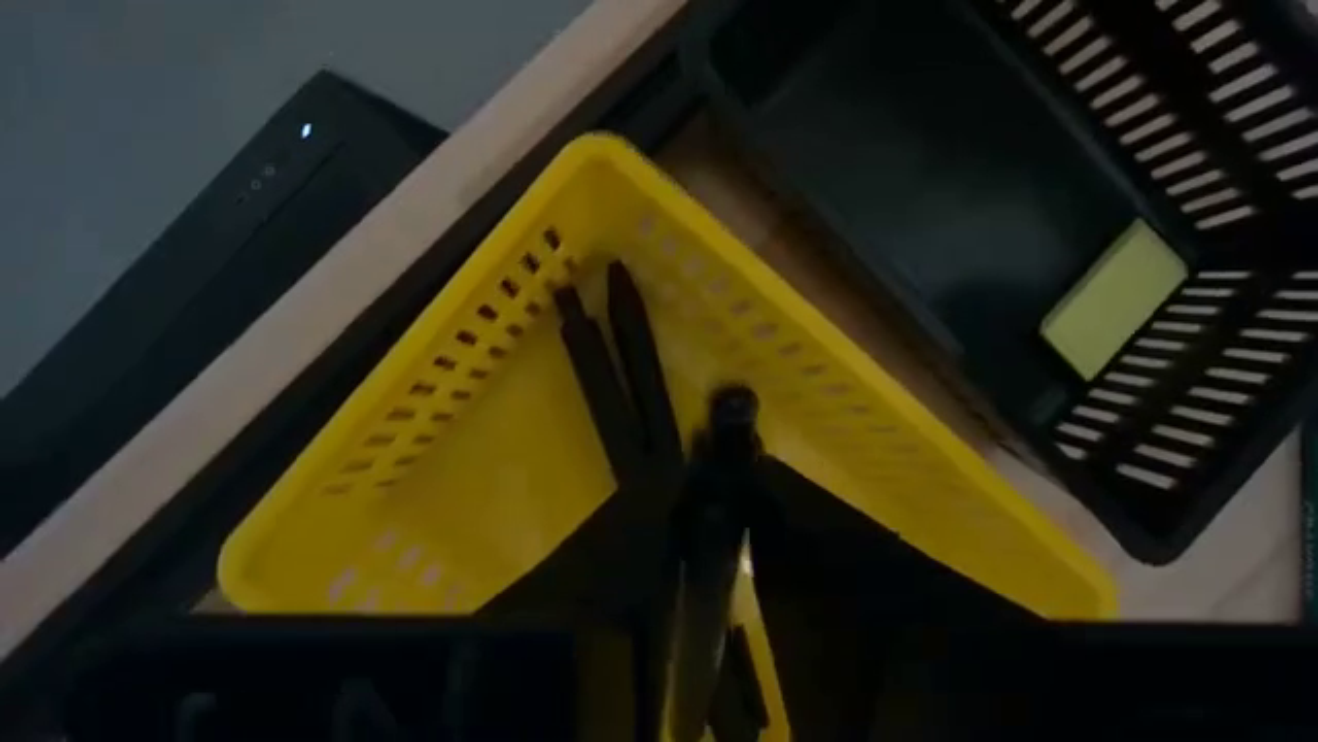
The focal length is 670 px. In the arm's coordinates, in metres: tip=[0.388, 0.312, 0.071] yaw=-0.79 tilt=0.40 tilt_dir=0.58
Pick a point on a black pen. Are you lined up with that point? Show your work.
Black pen: at (717, 495)
Where the gripper would land: (724, 493)
Error right in the picture ≈ -0.003 m
Error up in the picture ≈ 0.001 m
Picture right, in the arm's axes = (cos(yaw), sin(yaw)) = (cos(-0.79), sin(-0.79)) = (0.704, -0.710)
Picture up, in the arm's axes = (-sin(yaw), cos(yaw)) = (0.710, 0.704)
Move = error right · picture right + error up · picture up = -0.003 · (0.704, -0.710) + 0.001 · (0.710, 0.704) = (-0.001, 0.003) m
Target = tip + move = (0.388, 0.312) + (-0.001, 0.003) = (0.387, 0.315) m
Distance to move = √((-0.001)² + 0.003²) = 0.003 m
Lined up (within 0.02 m)? 0.003 < 0.02, so yes
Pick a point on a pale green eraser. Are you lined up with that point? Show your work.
Pale green eraser: at (1115, 299)
Where the gripper would land: (724, 493)
Error right in the picture ≈ 0.126 m
Error up in the picture ≈ 0.044 m
Picture right, in the arm's axes = (cos(yaw), sin(yaw)) = (cos(-0.79), sin(-0.79)) = (0.704, -0.710)
Picture up, in the arm's axes = (-sin(yaw), cos(yaw)) = (0.710, 0.704)
Move = error right · picture right + error up · picture up = 0.126 · (0.704, -0.710) + 0.044 · (0.710, 0.704) = (0.120, -0.058) m
Target = tip + move = (0.388, 0.312) + (0.120, -0.058) = (0.508, 0.254) m
Distance to move = √(0.120² + (-0.058)²) = 0.133 m
Lined up (within 0.02 m)? 0.133 ≥ 0.02, so no
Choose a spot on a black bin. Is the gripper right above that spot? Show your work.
Black bin: at (968, 143)
Where the gripper would land: (724, 493)
Error right in the picture ≈ 0.083 m
Error up in the picture ≈ 0.089 m
Picture right, in the arm's axes = (cos(yaw), sin(yaw)) = (cos(-0.79), sin(-0.79)) = (0.704, -0.710)
Picture up, in the arm's axes = (-sin(yaw), cos(yaw)) = (0.710, 0.704)
Move = error right · picture right + error up · picture up = 0.083 · (0.704, -0.710) + 0.089 · (0.710, 0.704) = (0.122, 0.004) m
Target = tip + move = (0.388, 0.312) + (0.122, 0.004) = (0.510, 0.316) m
Distance to move = √(0.122² + 0.004²) = 0.122 m
Lined up (within 0.02 m)? 0.122 ≥ 0.02, so no
